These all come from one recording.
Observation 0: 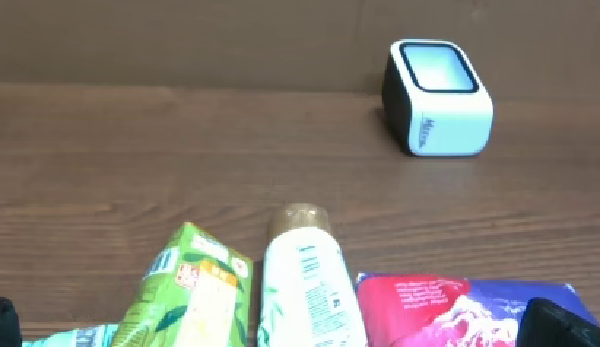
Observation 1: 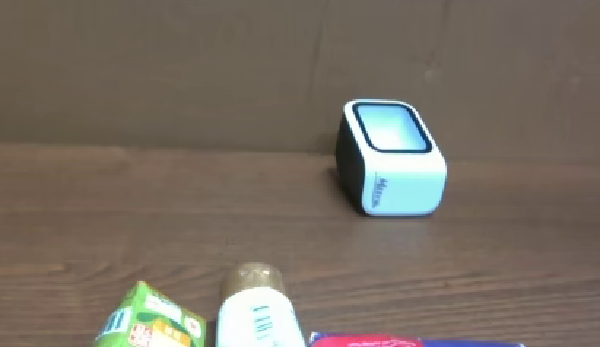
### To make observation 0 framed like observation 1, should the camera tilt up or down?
up

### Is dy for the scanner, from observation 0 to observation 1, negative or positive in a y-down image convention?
positive

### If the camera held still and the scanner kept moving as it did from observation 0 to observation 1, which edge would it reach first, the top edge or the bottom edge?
the bottom edge

